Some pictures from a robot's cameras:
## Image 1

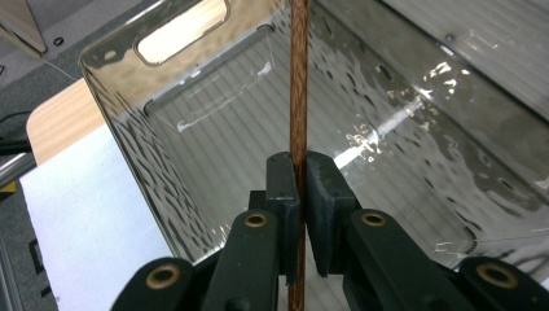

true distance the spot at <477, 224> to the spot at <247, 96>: 19.6 cm.
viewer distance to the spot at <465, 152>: 14.5 cm.
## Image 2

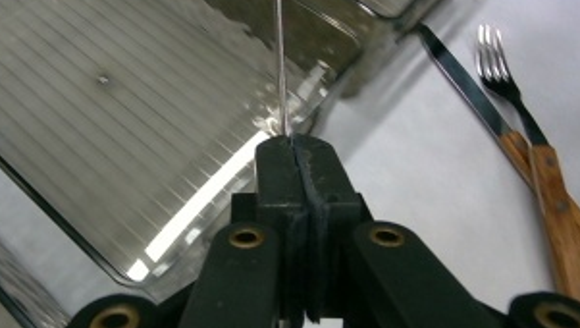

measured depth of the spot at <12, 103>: 24.5 cm.
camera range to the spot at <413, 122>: 28.2 cm.
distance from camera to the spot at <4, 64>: 25.5 cm.
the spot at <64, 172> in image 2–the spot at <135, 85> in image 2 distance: 7.0 cm.
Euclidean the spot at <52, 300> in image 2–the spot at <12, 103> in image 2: 12.6 cm.
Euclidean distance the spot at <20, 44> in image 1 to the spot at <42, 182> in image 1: 144.3 cm.
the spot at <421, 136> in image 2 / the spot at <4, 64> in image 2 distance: 27.6 cm.
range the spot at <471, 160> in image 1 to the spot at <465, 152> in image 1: 0.5 cm.
